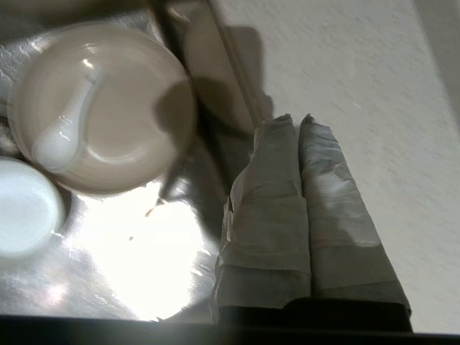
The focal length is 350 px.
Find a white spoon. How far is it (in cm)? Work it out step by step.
Location: (57, 143)
Opposite edges: (43, 167), (102, 80)
Apparent span = sqrt((102 - 43)^2 + (167 - 80)^2) = 105 px
Physical span: about 12.3 cm
Depth = focal length * physical span / apparent span = 350 * 12.3 / 105 = 41.0 cm
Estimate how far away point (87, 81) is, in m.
0.423
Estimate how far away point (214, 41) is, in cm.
28.0
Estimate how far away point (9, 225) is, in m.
0.394
